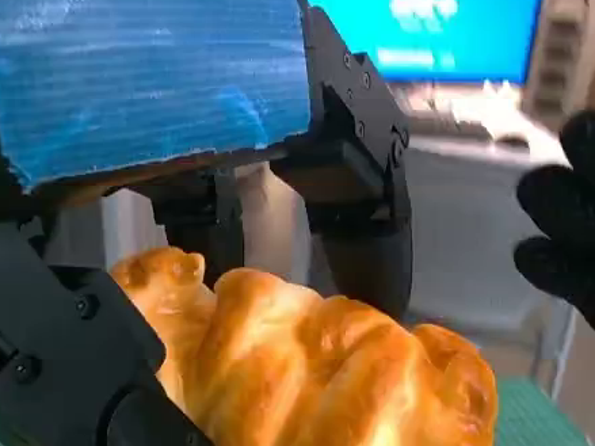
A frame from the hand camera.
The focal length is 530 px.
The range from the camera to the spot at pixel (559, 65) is 144.1 in.
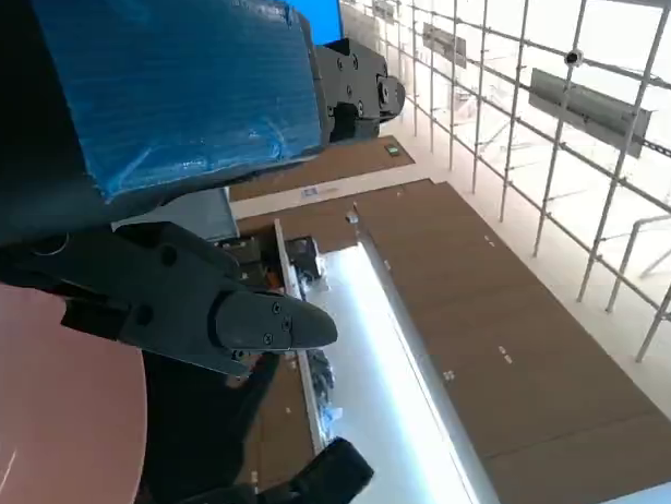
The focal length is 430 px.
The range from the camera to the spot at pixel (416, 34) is 165.9 in.
